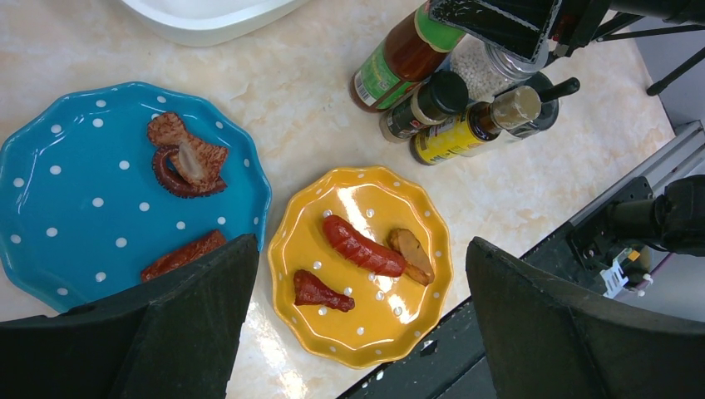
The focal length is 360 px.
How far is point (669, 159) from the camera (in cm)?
59.8
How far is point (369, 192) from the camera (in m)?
0.378
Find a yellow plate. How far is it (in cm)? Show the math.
Location: (371, 336)
Edge pixels: (350, 168), (371, 365)
Size in the image = sqrt((371 - 350)**2 + (365 - 168)**2) = 198 px
Actual size ~ 19.2 cm
Distance from the camera = focal length * actual size / size in the image = 360 * 19.2 / 198 = 34.9 cm
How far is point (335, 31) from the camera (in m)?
0.395
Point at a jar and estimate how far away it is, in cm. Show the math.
Location: (490, 70)
Edge pixels: (451, 67), (535, 72)
Size in the image = sqrt((535 - 451)**2 + (72 - 67)**2) = 84 px
Actual size ~ 7.2 cm
Distance from the camera = focal length * actual size / size in the image = 360 * 7.2 / 84 = 30.9 cm
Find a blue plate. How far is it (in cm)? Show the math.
Location: (94, 220)
Edge pixels: (94, 91), (148, 264)
Size in the image = sqrt((148 - 94)**2 + (264 - 91)**2) = 181 px
Actual size ~ 14.6 cm
Distance from the camera = focal length * actual size / size in the image = 360 * 14.6 / 181 = 29.0 cm
